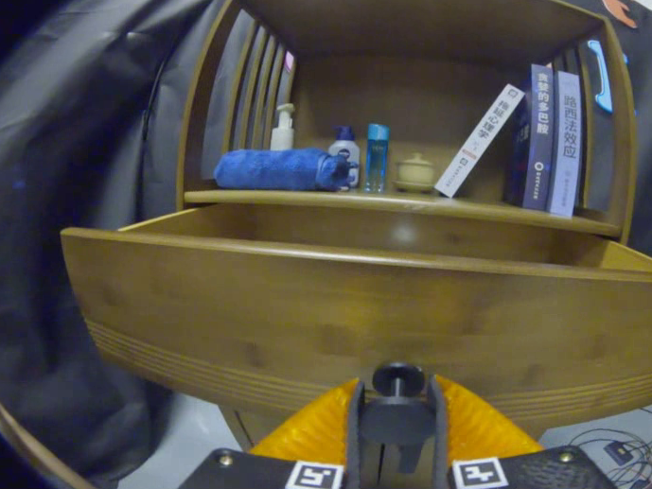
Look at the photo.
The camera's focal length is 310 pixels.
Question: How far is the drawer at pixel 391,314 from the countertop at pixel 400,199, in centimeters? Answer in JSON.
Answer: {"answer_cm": 20.8}

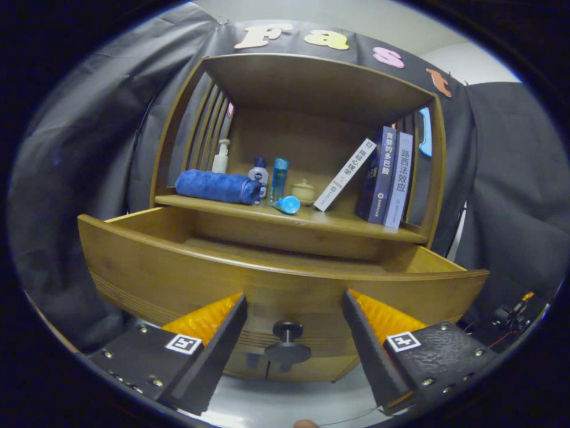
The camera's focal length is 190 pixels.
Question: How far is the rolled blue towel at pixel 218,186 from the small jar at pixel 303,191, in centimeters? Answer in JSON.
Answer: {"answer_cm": 25.0}

